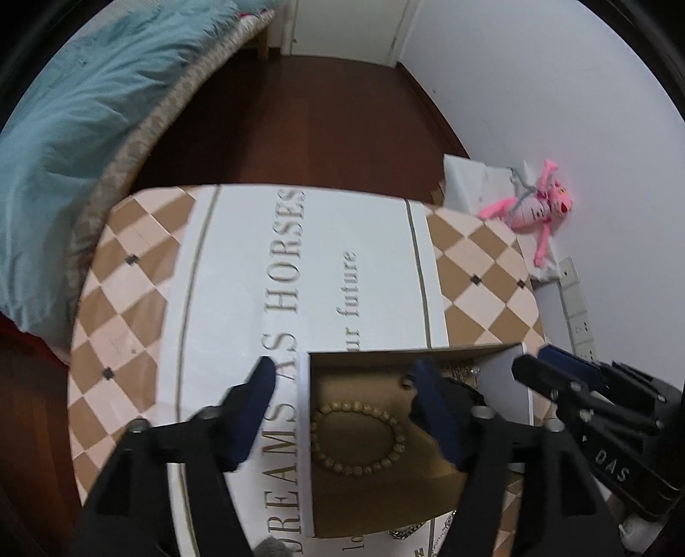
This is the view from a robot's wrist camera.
the open cardboard box located at (319,463) distance from lens ... 17.6 cm
sensor-to-surface at (417,476) distance ... 18.5 cm
the checkered tablecloth located at (129,300) camera distance ... 19.2 cm
farthest of the surface at (150,251) and the surface at (236,432) ... The surface at (150,251)
measured distance the open cardboard box located at (319,463) to the surface at (417,476) ... 8.9 cm
shallower of the surface at (311,363) and the surface at (141,210) ... The surface at (311,363)
camera range to the surface at (334,400) ... 19.9 cm
